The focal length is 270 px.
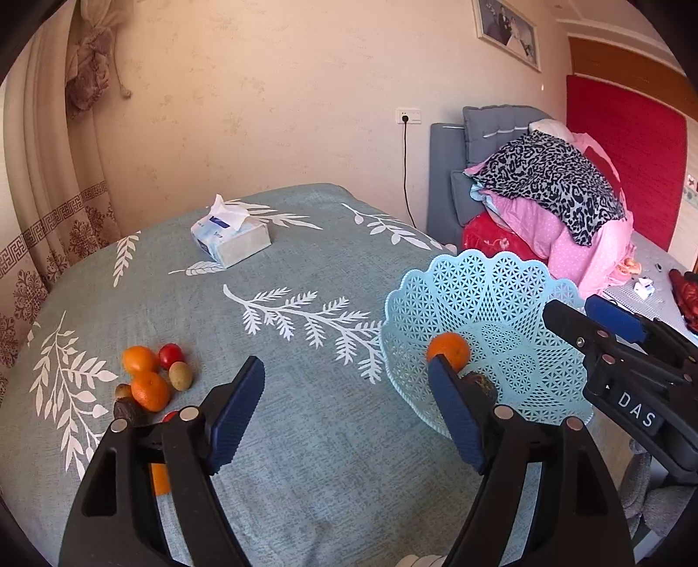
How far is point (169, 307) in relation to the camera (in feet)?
1.023

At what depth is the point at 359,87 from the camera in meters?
1.063

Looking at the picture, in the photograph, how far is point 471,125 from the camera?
47.39 inches

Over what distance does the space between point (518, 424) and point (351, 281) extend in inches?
11.50

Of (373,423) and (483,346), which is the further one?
(483,346)

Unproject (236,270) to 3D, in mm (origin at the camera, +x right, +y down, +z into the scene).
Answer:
(-161, -26, 373)

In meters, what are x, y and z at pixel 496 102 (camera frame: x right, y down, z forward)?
(1.139, -1.404, 1.434)

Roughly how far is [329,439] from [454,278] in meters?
0.207

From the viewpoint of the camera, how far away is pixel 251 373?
0.097m

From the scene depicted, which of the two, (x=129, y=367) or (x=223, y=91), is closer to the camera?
(x=129, y=367)

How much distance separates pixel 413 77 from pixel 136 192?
152.1 centimetres

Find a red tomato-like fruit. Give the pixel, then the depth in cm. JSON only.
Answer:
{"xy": [170, 356], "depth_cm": 22.8}

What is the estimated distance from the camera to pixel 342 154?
122.8cm

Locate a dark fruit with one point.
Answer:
(126,409)

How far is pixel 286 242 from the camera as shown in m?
0.431

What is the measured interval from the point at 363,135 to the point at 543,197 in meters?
0.941

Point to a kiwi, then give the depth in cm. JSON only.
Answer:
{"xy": [179, 376], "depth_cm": 21.1}

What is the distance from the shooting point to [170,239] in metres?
0.450

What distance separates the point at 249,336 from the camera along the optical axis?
0.909ft

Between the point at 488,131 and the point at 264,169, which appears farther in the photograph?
the point at 488,131

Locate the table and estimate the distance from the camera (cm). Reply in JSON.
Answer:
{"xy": [331, 457], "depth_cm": 17.4}
